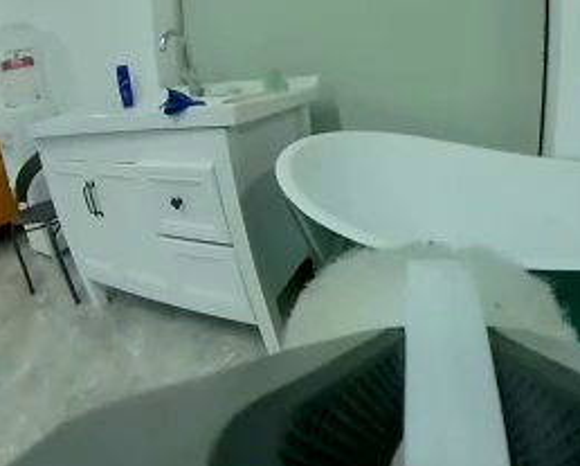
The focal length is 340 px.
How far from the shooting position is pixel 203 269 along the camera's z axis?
1060mm

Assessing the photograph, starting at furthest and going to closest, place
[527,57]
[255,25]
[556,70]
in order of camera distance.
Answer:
1. [255,25]
2. [527,57]
3. [556,70]

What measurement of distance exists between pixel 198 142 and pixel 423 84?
0.76 m

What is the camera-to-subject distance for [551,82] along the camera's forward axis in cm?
77.4

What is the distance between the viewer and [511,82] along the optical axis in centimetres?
88.3

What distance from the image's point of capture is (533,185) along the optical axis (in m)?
0.83

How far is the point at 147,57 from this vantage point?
1.41m

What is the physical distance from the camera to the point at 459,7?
85.7 cm

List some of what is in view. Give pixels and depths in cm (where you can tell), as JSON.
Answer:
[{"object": "white vanity cabinet", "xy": [174, 190], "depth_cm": 95.2}, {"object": "handle", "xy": [455, 449]}]

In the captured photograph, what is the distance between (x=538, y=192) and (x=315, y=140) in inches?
26.95

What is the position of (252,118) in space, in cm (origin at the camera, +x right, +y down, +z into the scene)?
(-9.9, -26.8, 82.4)

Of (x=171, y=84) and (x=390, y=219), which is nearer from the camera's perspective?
(x=390, y=219)

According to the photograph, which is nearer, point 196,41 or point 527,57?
point 527,57

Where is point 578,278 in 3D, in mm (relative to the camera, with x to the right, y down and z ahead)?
(403, 88, 378)

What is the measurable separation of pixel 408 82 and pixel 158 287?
110.2 cm

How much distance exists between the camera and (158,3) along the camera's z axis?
132.0 cm

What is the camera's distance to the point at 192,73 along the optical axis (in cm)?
129.1

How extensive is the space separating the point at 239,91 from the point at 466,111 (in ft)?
2.67
